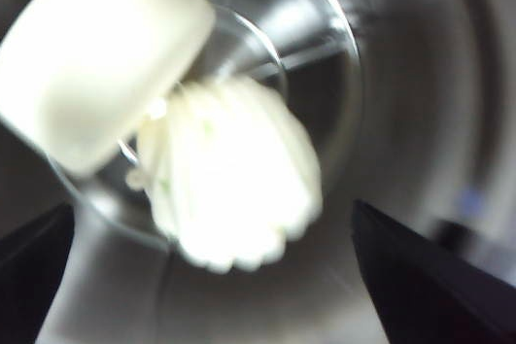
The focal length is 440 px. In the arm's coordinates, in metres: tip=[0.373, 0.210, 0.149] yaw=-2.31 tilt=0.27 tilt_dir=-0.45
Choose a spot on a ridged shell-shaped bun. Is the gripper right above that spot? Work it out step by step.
Ridged shell-shaped bun: at (229, 172)
Going straight down, the gripper lands at: (221, 190)
Gap right in the picture ≈ 0.002 m
Gap up in the picture ≈ 0.006 m
Picture right, in the arm's axes = (cos(yaw), sin(yaw)) = (cos(-2.31), sin(-2.31)) = (-0.674, -0.739)
Picture up, in the arm's axes = (-sin(yaw), cos(yaw)) = (0.739, -0.674)
Move = gap right × picture right + gap up × picture up = 0.002 × (-0.674, -0.739) + 0.006 × (0.739, -0.674) = (0.003, -0.006) m
New position = tip + move = (0.373, 0.210) + (0.003, -0.006) = (0.376, 0.204) m
Length of the move = √(0.003² + (-0.006)²) = 0.007 m
Lined up (within 0.02 m)? 0.007 < 0.02, so yes
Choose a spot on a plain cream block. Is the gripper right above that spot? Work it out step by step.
Plain cream block: at (99, 50)
Going straight down, the gripper lands at: (221, 190)
Gap right in the picture ≈ -0.039 m
Gap up in the picture ≈ 0.047 m
Picture right, in the arm's axes = (cos(yaw), sin(yaw)) = (cos(-2.31), sin(-2.31)) = (-0.674, -0.739)
Picture up, in the arm's axes = (-sin(yaw), cos(yaw)) = (0.739, -0.674)
Move = gap right × picture right + gap up × picture up = -0.039 × (-0.674, -0.739) + 0.047 × (0.739, -0.674) = (0.061, -0.003) m
New position = tip + move = (0.373, 0.210) + (0.061, -0.003) = (0.434, 0.207) m
Length of the move = √(0.061² + (-0.003)²) = 0.061 m
Lined up (within 0.02 m)? 0.061 ≥ 0.02, so no
